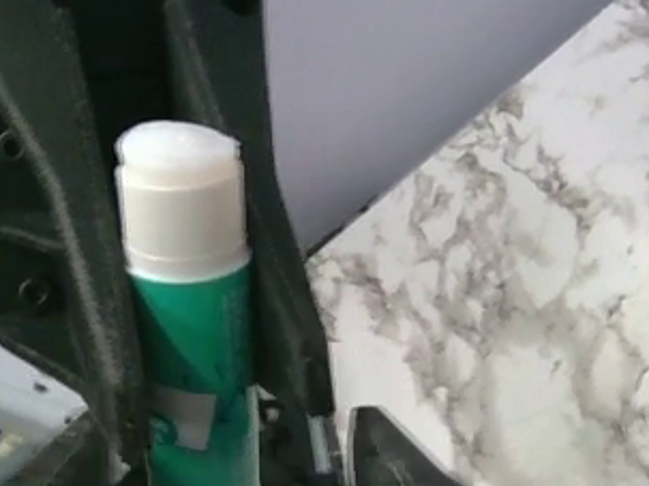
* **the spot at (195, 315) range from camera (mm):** 116
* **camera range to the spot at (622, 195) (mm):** 551
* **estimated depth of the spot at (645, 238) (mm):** 520
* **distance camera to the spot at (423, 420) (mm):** 564
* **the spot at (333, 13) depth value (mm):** 691
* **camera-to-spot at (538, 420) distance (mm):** 498
